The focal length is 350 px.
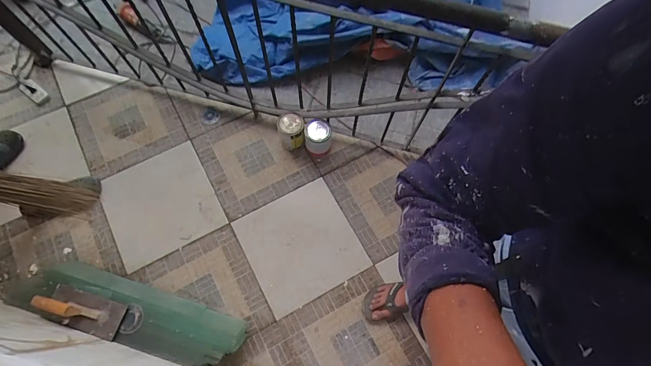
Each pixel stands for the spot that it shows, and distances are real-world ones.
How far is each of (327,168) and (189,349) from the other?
771 mm

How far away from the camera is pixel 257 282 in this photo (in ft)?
4.041

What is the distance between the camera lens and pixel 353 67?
4.688ft

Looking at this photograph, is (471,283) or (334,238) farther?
(334,238)

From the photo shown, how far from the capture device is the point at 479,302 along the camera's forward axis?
24.6 cm

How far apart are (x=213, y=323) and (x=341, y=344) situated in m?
0.425

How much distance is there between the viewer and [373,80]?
1483 mm

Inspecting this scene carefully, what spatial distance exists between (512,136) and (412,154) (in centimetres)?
114.9

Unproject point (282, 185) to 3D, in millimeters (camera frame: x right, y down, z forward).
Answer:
(-168, 11, 1358)

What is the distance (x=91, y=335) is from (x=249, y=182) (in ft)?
2.246

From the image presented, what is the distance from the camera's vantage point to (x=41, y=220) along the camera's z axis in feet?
4.182

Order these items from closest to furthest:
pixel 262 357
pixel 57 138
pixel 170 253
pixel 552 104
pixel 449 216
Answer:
1. pixel 552 104
2. pixel 449 216
3. pixel 262 357
4. pixel 170 253
5. pixel 57 138

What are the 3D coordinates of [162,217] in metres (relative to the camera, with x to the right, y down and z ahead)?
(-0.596, 0.125, 1.282)

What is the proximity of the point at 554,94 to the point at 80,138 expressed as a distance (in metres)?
1.656

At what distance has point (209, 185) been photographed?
135.0 cm

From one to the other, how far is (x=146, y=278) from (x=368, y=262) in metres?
0.786

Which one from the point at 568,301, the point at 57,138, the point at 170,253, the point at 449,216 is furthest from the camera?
the point at 57,138

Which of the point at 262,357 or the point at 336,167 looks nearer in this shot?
the point at 262,357

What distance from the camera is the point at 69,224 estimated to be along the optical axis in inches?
50.45

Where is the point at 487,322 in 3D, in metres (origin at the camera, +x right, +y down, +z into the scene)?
(0.106, 0.092, 0.231)

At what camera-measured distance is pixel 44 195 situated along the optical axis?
3.133ft

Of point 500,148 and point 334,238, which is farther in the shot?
point 334,238

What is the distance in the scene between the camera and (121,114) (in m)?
1.450
